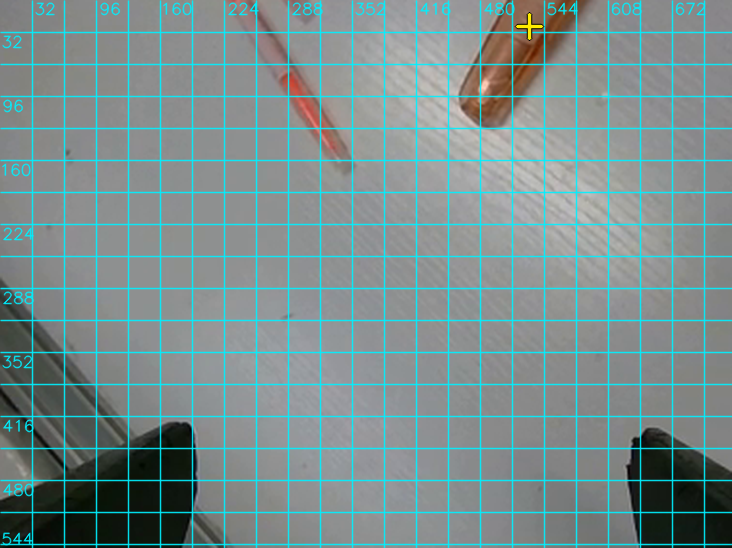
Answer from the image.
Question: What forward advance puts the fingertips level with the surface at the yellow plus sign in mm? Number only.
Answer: 225

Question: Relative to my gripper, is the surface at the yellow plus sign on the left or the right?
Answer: right

